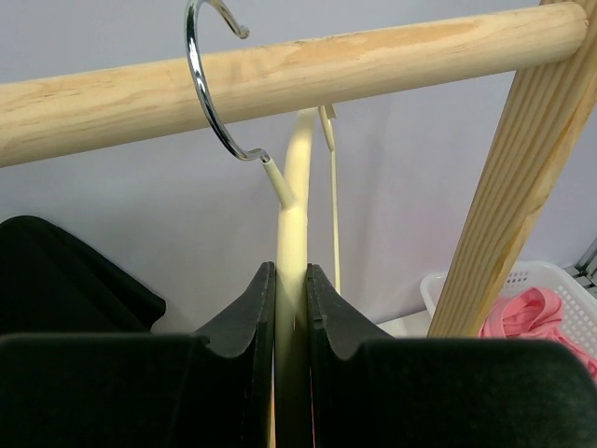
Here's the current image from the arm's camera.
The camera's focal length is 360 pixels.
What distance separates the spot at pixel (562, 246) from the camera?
726 mm.
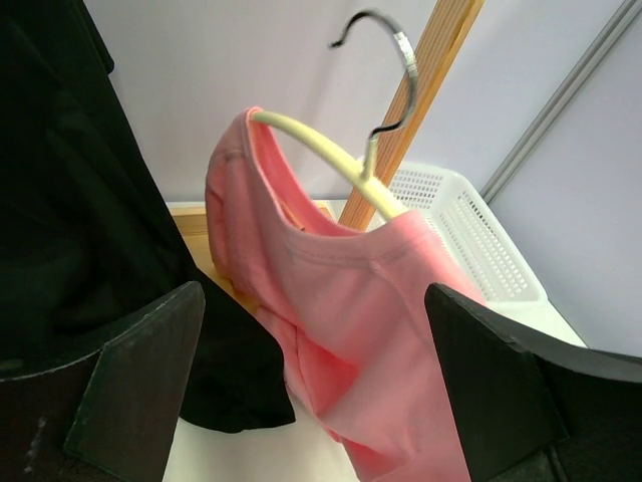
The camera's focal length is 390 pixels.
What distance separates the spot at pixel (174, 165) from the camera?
611 mm.
